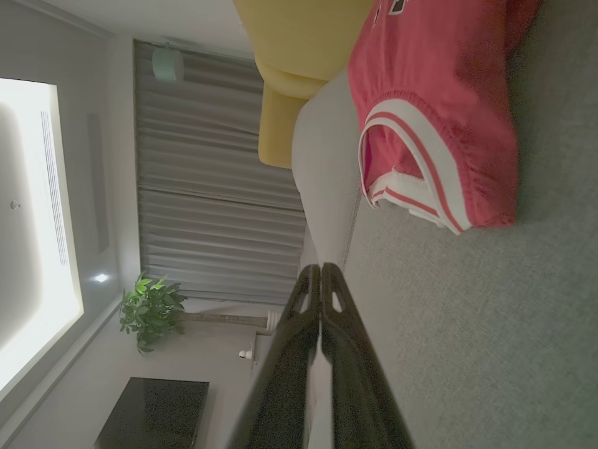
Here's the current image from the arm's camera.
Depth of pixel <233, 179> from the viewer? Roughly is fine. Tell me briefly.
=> Somewhere near 389 cm.
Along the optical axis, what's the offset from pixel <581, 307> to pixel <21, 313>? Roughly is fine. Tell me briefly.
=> Around 263 cm deeper.
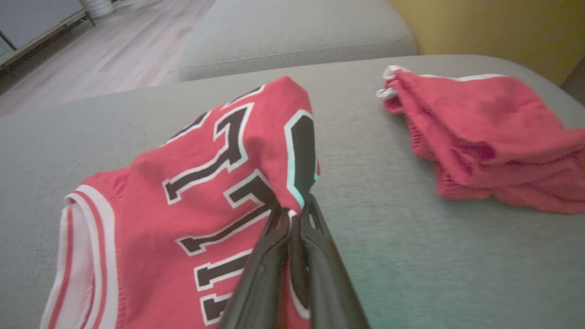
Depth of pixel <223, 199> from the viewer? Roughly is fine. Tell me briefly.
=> Somewhere near 10 cm.
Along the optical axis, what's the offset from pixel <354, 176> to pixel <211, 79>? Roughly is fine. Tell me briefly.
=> Around 14 cm deeper.
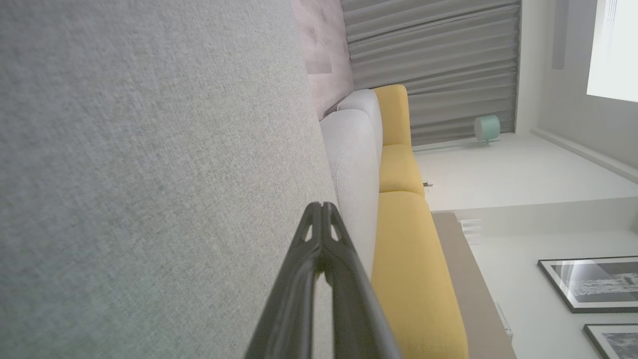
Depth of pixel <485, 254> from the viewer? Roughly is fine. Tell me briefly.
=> Somewhere near 180 cm.
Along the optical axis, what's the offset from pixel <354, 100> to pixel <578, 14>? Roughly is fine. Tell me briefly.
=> Around 39 cm deeper.
